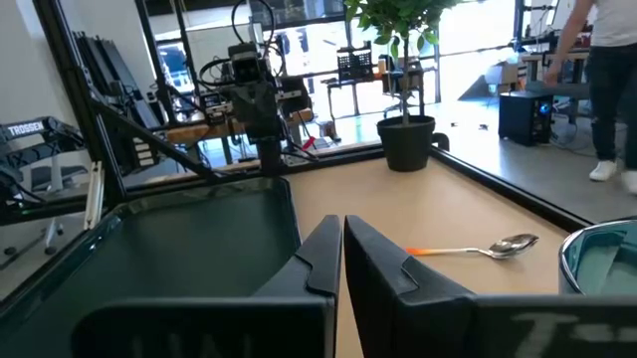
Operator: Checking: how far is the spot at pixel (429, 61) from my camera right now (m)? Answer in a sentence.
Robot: The camera depth at the spot at pixel (429, 61) is 3.18 metres.
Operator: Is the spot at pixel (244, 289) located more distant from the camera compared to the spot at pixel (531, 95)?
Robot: No
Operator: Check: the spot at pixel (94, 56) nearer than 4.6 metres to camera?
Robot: Yes
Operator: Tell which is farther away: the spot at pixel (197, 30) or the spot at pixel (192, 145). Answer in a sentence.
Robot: From the camera's viewpoint, the farther of the spot at pixel (197, 30) and the spot at pixel (192, 145) is the spot at pixel (197, 30).
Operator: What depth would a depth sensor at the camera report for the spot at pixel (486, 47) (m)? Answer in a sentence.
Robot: Along the camera's viewing axis, the spot at pixel (486, 47) is 3.16 metres out.
